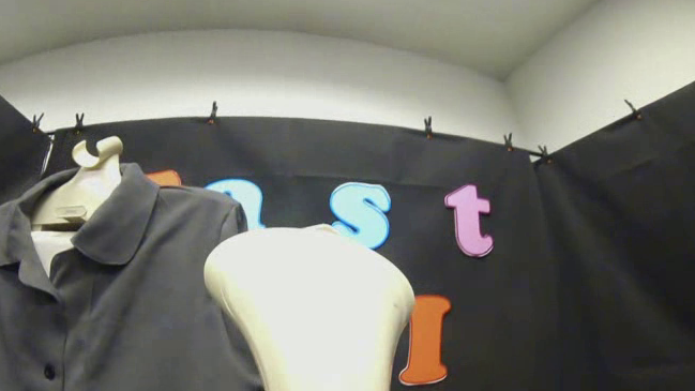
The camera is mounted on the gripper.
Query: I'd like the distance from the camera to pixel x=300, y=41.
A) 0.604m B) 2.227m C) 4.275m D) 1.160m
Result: B)
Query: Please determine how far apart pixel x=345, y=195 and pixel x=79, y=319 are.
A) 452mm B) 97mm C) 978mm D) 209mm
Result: C)
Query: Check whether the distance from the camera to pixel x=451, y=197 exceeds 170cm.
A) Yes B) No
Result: B)
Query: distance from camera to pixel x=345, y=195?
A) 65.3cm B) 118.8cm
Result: B)
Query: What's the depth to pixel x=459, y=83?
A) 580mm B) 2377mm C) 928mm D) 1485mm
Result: B)
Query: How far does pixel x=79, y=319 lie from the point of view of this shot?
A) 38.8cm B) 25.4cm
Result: B)
